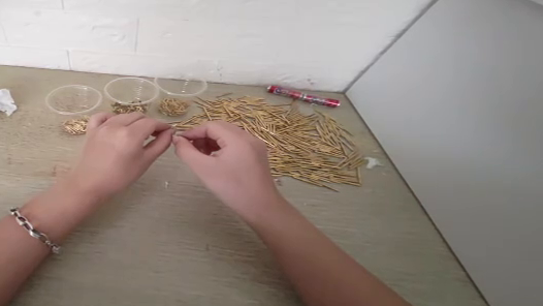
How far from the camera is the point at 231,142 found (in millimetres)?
297

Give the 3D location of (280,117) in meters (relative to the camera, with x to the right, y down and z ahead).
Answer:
(0.013, -0.064, 0.509)

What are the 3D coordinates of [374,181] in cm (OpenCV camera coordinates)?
(10.4, 3.8, 47.8)

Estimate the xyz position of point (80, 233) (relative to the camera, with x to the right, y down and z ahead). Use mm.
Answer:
(-168, 106, 290)

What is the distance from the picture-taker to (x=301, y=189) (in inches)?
16.87

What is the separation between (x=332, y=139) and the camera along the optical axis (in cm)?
50.9

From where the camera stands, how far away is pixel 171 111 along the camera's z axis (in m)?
0.441

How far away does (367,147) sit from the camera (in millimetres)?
521

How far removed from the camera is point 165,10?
15.22 inches

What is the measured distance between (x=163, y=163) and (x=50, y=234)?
18.0 centimetres

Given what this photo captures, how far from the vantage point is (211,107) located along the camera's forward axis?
479 millimetres

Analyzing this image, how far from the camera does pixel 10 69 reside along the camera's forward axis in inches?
15.78

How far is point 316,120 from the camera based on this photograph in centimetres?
52.9
